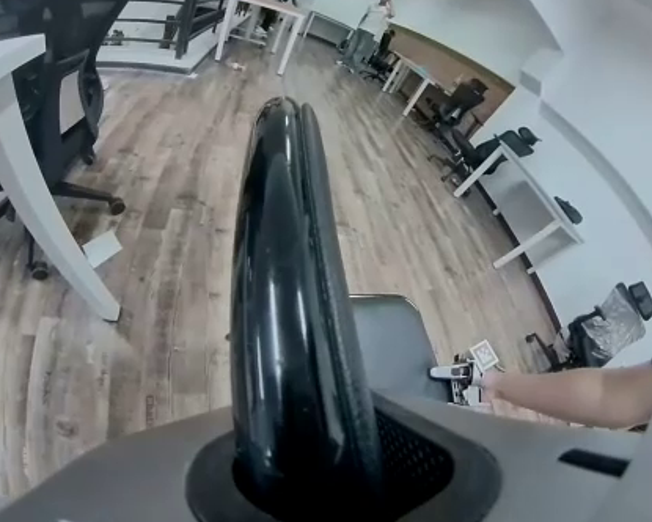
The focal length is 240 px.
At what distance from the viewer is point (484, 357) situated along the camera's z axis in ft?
1.648

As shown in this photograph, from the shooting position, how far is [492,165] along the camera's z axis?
7.220 ft

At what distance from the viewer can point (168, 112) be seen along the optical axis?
1262mm

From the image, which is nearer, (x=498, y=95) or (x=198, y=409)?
(x=198, y=409)

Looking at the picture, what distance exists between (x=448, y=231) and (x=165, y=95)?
2390 millimetres

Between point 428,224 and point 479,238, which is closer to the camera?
point 428,224

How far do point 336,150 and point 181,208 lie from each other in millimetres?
1265

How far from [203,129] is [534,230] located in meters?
3.404

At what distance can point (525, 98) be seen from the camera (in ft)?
7.142

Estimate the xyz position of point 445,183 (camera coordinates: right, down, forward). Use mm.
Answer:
(1307, -878, 2412)

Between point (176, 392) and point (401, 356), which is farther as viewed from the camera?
point (176, 392)

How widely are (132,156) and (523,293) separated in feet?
10.421

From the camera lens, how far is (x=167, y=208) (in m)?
0.918

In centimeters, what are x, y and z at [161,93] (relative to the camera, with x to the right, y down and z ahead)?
(-118.3, -121.9, 134.4)

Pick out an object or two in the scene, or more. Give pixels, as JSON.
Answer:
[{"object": "white desk", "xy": [7, 148]}]

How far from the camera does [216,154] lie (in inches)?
47.67

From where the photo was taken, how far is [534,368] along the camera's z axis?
4.490ft

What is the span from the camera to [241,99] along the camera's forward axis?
166.6 centimetres
